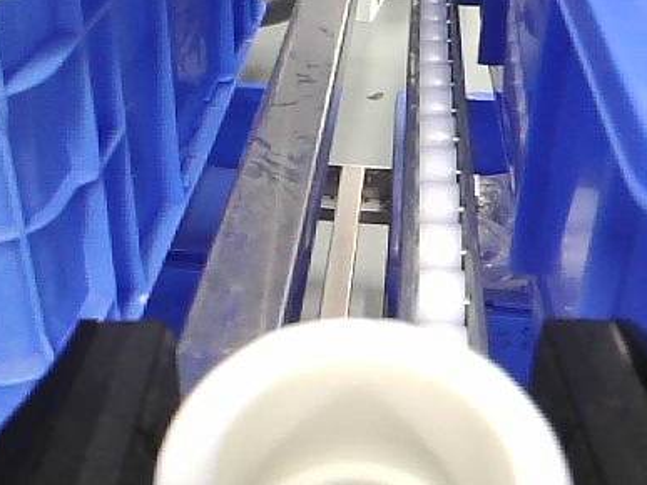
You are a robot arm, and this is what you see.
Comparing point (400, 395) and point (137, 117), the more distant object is point (137, 117).
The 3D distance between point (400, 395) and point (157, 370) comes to 1.1 inches.
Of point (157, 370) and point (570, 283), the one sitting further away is point (570, 283).
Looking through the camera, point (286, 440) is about 3.7 inches away.
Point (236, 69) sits 20.5 inches from the camera.
